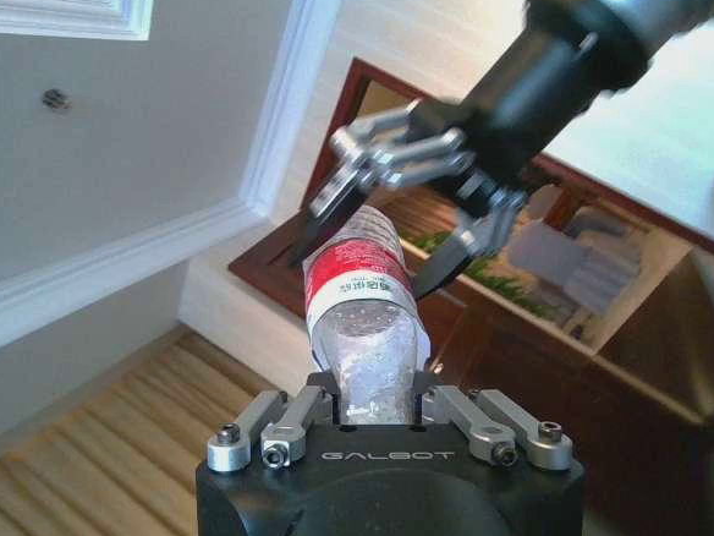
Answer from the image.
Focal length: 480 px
depth of the spot at (526, 346)
In metres, please. A rough figure will do. Just the number.
2.1

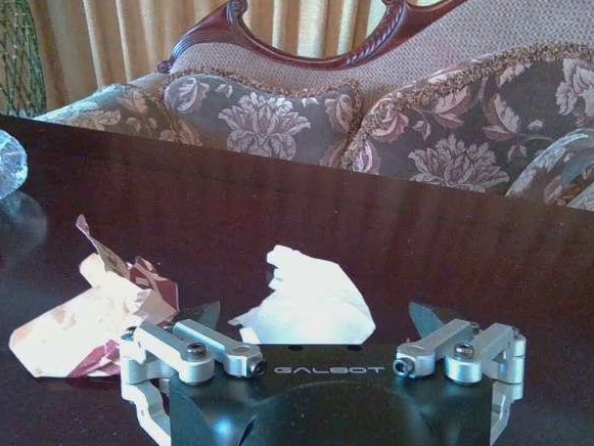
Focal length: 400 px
depth of the spot at (155, 87)
In metres, please. A rough figure will do. Just the number.
1.5

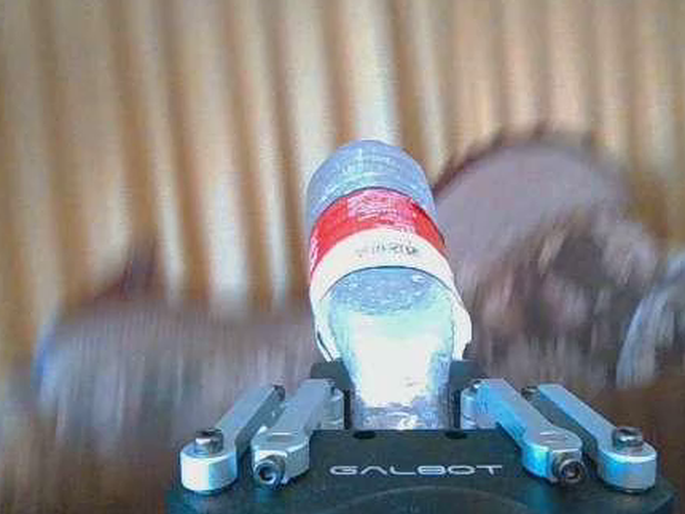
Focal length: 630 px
depth of the spot at (83, 258)
In metres, please. A rough figure will do. Just the number.
1.8

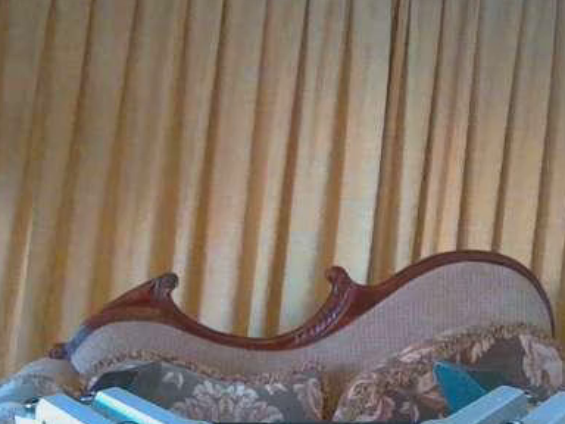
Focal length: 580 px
depth of the spot at (418, 172)
In metres, please. A rough figure will do. Just the number.
2.6

